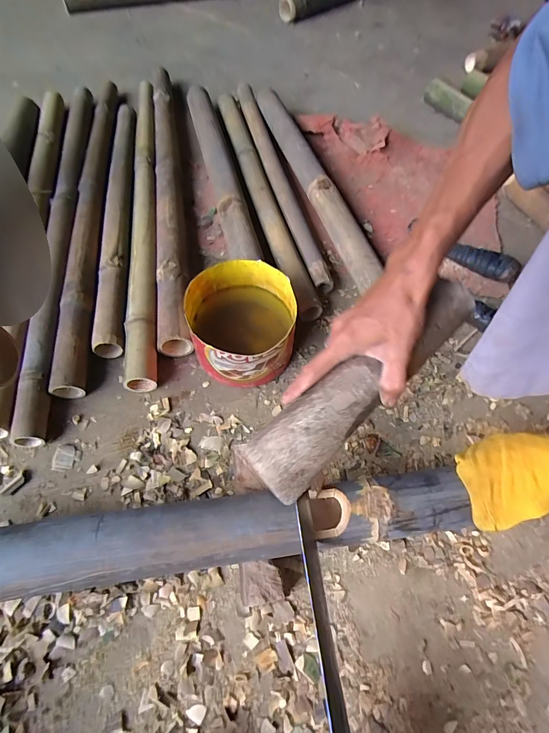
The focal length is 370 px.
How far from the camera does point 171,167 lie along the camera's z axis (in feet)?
2.324

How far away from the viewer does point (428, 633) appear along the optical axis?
39.3cm

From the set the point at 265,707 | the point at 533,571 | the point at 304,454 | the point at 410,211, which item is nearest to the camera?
the point at 304,454

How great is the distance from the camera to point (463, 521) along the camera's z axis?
38.7cm

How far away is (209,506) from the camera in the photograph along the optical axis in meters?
0.372

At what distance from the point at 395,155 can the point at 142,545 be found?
0.828 meters

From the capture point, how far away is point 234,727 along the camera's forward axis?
13.68 inches

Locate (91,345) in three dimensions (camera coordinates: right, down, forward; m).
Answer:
(-0.258, -0.030, 0.525)

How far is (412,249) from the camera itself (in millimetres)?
320

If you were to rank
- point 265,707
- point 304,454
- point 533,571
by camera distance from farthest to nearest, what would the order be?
point 533,571 > point 265,707 > point 304,454

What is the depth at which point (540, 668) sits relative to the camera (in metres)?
0.382

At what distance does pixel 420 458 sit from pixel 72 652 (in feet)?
1.440

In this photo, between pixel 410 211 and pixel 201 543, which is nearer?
pixel 201 543

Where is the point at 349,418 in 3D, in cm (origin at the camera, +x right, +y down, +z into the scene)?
(6.7, 4.7, 33.4)

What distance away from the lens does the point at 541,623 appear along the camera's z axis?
15.69 inches

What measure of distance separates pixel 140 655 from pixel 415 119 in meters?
1.059

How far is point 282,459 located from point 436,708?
298mm

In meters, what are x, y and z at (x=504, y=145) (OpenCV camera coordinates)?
(0.180, -0.172, 0.292)

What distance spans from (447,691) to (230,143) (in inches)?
34.20

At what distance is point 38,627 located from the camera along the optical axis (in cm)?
37.2

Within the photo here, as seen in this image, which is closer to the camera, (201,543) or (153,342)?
(201,543)

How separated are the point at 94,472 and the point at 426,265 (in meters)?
0.440

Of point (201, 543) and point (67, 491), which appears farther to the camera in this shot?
point (67, 491)
